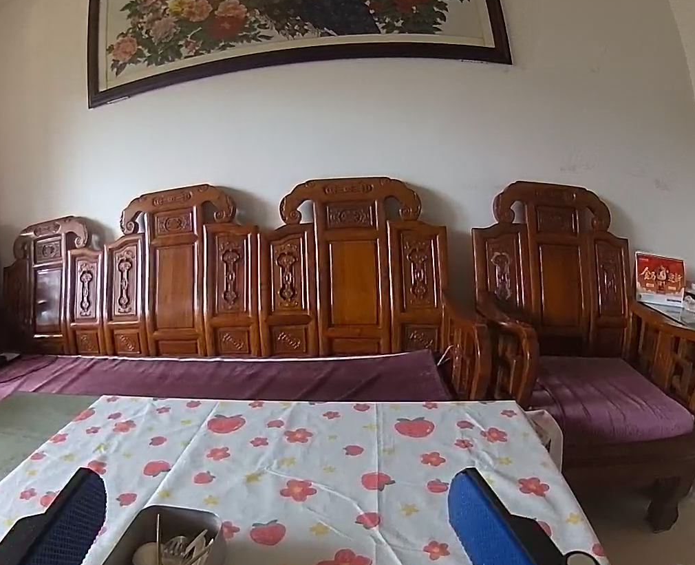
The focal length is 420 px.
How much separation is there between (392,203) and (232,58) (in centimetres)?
87.2

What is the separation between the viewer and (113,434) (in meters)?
0.739

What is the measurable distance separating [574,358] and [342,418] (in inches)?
41.25

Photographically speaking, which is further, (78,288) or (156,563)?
(78,288)

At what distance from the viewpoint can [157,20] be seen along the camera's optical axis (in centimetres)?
150.0

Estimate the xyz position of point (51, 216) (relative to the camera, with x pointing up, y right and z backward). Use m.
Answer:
(0.385, -1.399, -1.678)

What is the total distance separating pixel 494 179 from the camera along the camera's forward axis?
155.9 cm

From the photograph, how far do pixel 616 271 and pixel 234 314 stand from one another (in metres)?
1.545

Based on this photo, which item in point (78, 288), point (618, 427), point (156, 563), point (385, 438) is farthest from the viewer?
point (78, 288)

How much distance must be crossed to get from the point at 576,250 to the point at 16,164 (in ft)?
8.578

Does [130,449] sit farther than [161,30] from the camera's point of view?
No

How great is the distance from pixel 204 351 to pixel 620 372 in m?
1.574

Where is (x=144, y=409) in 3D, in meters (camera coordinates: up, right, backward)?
(-0.284, -0.464, -0.863)

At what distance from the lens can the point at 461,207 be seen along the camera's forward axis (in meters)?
1.583

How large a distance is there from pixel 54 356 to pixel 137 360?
49.2 centimetres

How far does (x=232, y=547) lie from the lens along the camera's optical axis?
18.17 inches

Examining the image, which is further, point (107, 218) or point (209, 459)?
point (107, 218)

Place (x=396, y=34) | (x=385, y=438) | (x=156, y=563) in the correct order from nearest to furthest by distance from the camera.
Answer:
1. (x=156, y=563)
2. (x=385, y=438)
3. (x=396, y=34)

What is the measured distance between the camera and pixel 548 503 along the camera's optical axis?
0.538 metres

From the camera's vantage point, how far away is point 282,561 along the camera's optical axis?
44.3 cm

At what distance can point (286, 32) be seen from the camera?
4.910ft

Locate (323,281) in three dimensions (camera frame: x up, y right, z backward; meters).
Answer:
(0.003, -0.087, -1.561)

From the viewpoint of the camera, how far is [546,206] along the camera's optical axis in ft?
4.963
